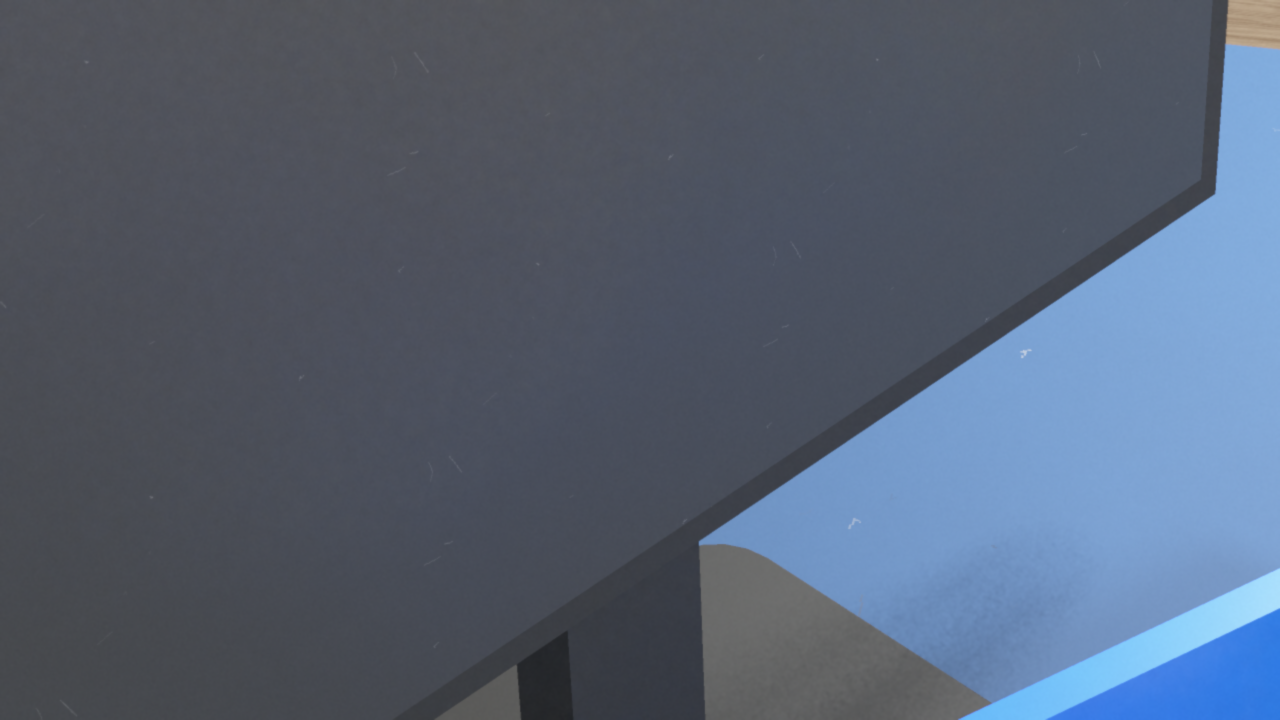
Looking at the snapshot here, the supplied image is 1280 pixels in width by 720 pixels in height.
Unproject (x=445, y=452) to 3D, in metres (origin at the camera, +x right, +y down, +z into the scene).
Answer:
(-0.053, 0.025, 1.084)

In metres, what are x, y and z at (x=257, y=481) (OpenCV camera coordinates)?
(-0.100, 0.032, 1.033)

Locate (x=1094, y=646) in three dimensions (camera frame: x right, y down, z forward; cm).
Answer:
(15.1, 9.5, 131.4)

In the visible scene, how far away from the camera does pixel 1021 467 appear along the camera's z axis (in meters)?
1.39

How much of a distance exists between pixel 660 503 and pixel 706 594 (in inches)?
6.42

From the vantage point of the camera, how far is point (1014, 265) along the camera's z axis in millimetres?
1248

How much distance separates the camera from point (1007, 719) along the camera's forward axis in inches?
43.98

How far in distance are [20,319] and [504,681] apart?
1.262ft

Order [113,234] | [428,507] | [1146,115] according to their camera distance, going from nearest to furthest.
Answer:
1. [113,234]
2. [428,507]
3. [1146,115]

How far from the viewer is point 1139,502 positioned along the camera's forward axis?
1370 millimetres

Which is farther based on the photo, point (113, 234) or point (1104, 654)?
point (1104, 654)

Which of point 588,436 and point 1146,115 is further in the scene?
point 1146,115

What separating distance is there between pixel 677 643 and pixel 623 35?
0.794 feet

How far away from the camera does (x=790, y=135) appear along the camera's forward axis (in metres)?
1.13

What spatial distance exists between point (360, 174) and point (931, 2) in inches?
8.67

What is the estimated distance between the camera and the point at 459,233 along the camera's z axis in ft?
3.43

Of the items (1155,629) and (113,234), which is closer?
(113,234)

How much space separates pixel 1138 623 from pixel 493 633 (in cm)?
27.9

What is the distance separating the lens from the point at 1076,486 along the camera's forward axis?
137.7 cm

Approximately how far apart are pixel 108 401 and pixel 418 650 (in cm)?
16.9

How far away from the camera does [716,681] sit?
129.3cm

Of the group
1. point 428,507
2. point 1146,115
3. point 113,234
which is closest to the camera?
point 113,234

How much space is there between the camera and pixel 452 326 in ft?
3.48
